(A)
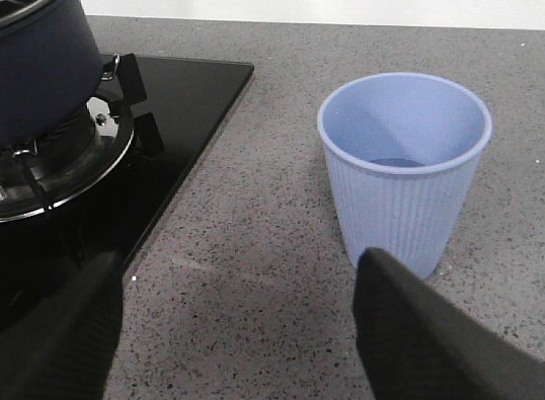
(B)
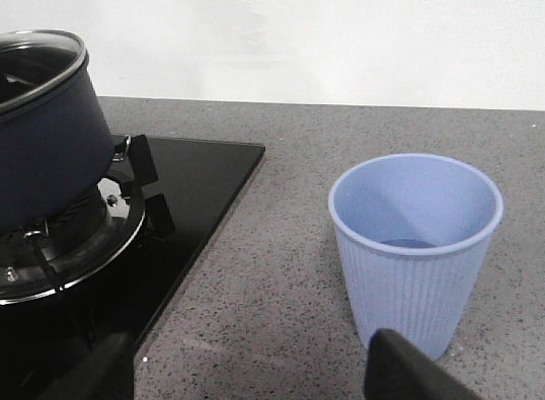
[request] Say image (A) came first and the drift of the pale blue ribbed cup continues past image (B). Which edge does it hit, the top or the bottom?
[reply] The bottom.
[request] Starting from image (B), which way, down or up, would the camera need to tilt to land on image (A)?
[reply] Down.
